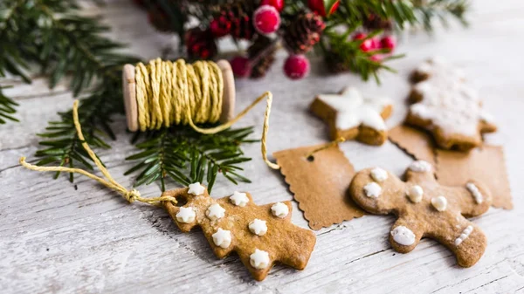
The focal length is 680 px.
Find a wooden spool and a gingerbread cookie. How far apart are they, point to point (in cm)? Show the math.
Wooden spool: pixel (133, 94), depth ~ 34.1 cm
Gingerbread cookie: pixel (243, 228), depth ~ 32.5 cm
Gap in the image plane ~ 8.5 cm
Depth gap = 34.1 - 32.5 = 1.6 cm
Total distance = sqrt(gap in the image plane**2 + depth gap**2) = sqrt(8.5**2 + 1.6**2) = 8.6 cm
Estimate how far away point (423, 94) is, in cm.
41.0
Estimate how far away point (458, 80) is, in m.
0.424
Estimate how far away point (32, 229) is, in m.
0.321
